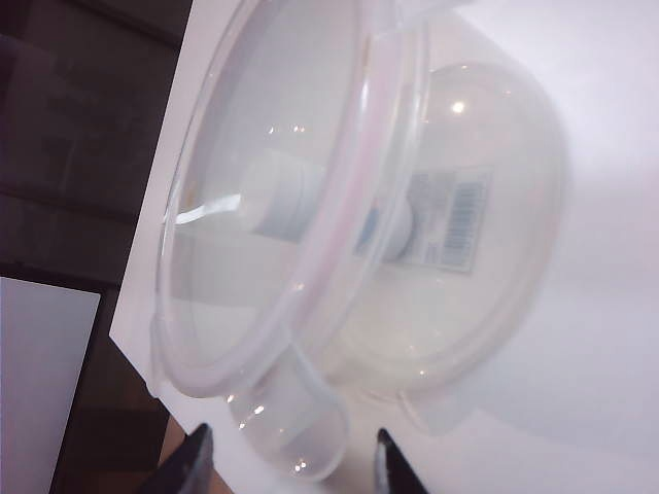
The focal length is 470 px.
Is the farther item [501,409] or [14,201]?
[14,201]

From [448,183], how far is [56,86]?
104.05 inches

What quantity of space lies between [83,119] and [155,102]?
0.37 meters

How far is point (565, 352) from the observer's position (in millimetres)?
132

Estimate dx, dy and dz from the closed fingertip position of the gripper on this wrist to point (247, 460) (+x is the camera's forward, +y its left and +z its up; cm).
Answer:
(17.8, 4.2, -8.8)

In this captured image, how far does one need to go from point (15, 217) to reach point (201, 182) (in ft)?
8.03

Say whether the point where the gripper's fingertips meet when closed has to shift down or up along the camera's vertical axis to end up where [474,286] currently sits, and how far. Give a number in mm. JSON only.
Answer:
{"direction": "up", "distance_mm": 23}

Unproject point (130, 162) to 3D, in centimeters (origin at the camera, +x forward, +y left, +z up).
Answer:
(246.5, 107.5, 43.8)

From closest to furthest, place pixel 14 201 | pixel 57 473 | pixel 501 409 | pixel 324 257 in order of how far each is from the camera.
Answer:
pixel 324 257, pixel 501 409, pixel 57 473, pixel 14 201

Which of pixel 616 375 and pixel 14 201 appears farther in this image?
pixel 14 201

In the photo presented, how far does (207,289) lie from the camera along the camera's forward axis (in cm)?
19.4

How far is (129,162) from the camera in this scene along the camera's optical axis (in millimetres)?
2462

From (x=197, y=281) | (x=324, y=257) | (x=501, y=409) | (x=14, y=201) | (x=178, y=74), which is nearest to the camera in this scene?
(x=324, y=257)

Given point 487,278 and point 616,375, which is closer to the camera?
point 616,375

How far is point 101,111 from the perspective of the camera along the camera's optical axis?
2.39m

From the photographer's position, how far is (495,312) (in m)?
0.15

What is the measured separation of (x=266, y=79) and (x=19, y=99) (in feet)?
8.42

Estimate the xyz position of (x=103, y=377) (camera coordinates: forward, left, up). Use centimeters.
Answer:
(232.2, 114.4, -64.9)

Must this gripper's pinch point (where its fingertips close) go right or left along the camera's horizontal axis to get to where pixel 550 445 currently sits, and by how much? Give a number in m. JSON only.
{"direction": "right", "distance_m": 0.068}

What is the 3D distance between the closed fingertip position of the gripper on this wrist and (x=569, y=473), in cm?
7.9

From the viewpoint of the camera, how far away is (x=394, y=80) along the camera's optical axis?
99mm

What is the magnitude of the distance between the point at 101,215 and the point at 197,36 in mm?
1968

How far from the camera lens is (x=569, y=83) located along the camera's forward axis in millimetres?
148

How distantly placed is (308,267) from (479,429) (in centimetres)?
8.9

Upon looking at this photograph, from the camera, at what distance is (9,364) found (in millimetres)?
1199

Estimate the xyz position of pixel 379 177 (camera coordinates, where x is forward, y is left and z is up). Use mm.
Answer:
(100, -9, 15)

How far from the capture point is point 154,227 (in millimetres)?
638
